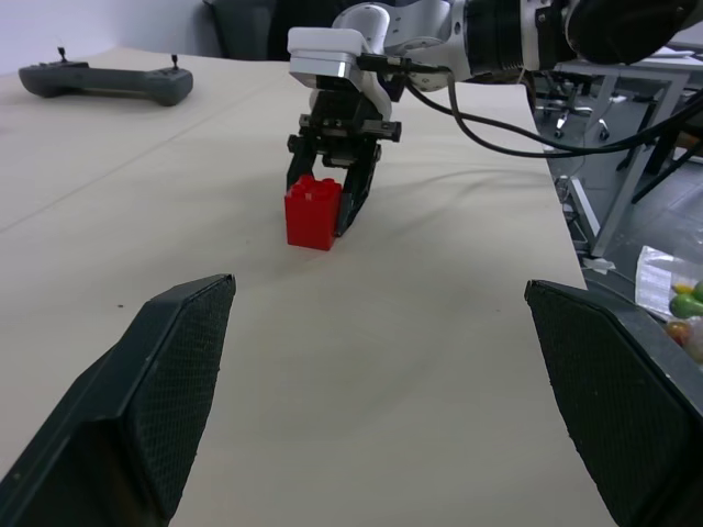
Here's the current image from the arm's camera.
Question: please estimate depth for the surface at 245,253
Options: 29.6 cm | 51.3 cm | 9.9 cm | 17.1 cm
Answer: 29.6 cm

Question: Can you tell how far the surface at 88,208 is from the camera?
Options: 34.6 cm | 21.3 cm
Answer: 34.6 cm

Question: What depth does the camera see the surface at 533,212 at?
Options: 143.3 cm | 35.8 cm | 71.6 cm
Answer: 35.8 cm

